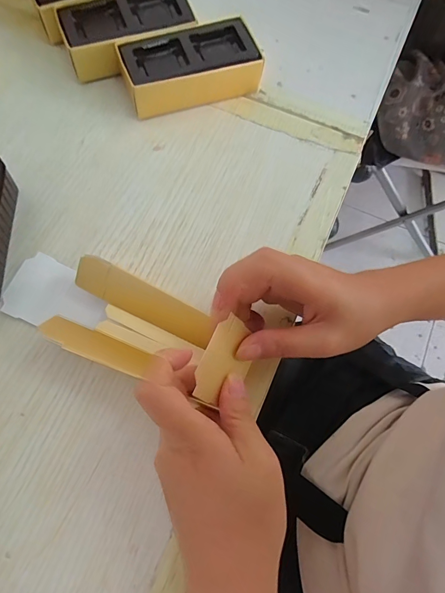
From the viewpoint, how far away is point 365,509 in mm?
281

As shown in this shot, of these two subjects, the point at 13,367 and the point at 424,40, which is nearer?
the point at 13,367

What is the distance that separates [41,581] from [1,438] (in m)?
0.09

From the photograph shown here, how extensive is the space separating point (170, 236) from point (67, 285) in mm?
87

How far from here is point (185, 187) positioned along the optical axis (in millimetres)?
303

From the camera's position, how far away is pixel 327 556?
0.966 feet

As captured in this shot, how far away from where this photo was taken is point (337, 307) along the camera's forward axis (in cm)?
20.3

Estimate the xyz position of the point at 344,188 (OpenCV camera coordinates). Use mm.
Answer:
(102, -90, 312)

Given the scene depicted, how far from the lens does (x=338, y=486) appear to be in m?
0.31

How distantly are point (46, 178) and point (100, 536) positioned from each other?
10.67 inches

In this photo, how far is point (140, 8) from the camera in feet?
1.09

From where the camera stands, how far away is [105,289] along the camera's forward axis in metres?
0.25

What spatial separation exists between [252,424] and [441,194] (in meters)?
1.21

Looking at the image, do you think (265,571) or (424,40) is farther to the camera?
(424,40)

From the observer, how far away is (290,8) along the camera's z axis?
15.98 inches

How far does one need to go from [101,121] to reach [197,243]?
0.15 m

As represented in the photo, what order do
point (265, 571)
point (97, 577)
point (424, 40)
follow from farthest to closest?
point (424, 40)
point (97, 577)
point (265, 571)

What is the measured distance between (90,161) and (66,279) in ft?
0.36

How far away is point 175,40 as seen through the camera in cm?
32.0

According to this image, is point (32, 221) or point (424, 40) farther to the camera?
point (424, 40)

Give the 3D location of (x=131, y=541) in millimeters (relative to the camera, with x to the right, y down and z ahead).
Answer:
(-57, 153, 208)

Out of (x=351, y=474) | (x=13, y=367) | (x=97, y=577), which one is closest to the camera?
(x=97, y=577)

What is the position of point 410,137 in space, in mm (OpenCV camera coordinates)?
(324, -274, 656)
